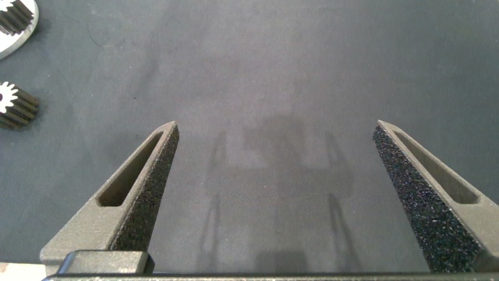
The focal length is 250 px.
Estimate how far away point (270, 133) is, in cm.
24.4
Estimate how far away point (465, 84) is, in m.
0.256
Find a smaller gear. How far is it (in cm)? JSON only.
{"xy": [18, 102], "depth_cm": 24.6}
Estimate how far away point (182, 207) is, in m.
0.221
